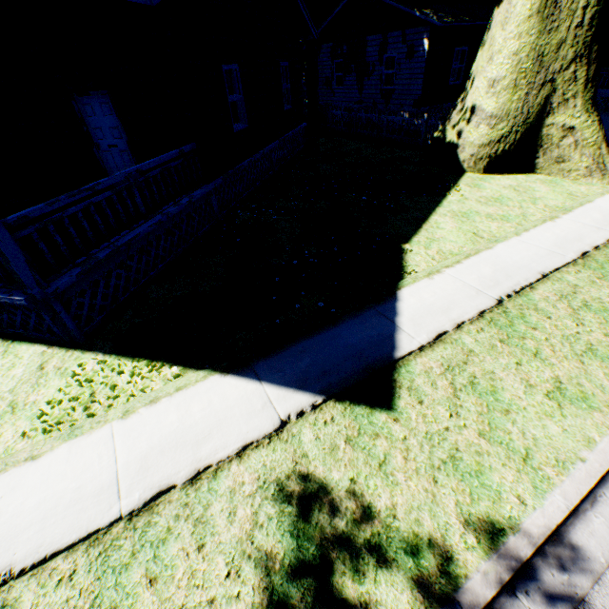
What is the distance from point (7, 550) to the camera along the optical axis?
276 cm

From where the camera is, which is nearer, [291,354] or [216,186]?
[291,354]

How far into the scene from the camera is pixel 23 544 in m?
2.79

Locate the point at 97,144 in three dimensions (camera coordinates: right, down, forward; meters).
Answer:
(-5.59, -4.33, 8.23)

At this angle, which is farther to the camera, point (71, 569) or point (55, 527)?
point (55, 527)

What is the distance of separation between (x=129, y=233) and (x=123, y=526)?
4.87 metres

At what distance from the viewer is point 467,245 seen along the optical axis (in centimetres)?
668

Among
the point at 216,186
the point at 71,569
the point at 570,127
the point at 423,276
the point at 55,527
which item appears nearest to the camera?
the point at 71,569

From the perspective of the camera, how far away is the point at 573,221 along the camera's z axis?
7020mm

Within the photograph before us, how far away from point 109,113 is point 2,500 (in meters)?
8.35

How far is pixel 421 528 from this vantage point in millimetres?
2660

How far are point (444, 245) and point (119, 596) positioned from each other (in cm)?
728

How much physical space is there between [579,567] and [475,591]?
0.94m

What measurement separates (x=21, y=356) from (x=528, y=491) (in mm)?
7042

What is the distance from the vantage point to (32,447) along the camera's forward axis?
353 cm

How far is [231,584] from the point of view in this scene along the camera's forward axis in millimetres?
2459

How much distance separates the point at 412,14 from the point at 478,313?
1825 centimetres

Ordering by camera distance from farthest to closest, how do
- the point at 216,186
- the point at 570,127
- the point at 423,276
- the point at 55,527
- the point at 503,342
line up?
1. the point at 570,127
2. the point at 216,186
3. the point at 423,276
4. the point at 503,342
5. the point at 55,527

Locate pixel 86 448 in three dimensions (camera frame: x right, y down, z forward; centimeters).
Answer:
(-250, 165, 348)

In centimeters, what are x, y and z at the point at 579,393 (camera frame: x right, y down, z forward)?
(323, 104, 357)

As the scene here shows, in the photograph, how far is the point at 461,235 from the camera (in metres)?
7.07

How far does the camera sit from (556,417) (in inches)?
132
